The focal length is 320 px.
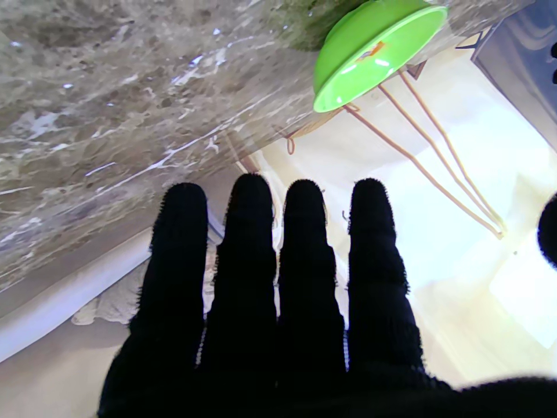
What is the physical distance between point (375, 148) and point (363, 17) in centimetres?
43.0

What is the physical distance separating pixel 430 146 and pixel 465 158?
0.087 metres

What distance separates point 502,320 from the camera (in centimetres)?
59.1

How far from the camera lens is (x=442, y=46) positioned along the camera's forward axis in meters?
0.600

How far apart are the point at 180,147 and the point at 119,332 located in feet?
0.929

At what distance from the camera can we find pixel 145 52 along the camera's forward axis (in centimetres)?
19.0

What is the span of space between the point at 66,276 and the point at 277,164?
37.6 cm

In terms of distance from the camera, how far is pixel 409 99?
2.364 ft

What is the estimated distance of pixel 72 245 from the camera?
1.469ft

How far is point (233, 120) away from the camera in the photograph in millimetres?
366

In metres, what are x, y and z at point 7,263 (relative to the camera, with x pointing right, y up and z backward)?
(-0.311, -0.063, -0.378)

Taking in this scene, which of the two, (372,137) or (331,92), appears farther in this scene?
(372,137)

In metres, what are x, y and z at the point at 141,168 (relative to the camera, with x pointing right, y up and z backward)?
(-0.145, 0.044, -0.343)

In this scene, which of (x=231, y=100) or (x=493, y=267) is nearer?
(x=231, y=100)

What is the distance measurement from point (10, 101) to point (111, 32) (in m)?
0.063

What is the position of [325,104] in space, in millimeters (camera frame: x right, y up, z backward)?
(51, 112, -338)

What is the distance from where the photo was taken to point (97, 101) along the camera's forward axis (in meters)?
0.206

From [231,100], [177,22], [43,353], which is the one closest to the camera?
[177,22]

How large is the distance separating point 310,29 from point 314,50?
4.3cm

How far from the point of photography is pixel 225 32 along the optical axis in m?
0.213

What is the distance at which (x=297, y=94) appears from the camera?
40.4 centimetres

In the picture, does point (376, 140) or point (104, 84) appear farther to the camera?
point (376, 140)

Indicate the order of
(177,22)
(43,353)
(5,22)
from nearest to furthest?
(5,22) → (177,22) → (43,353)
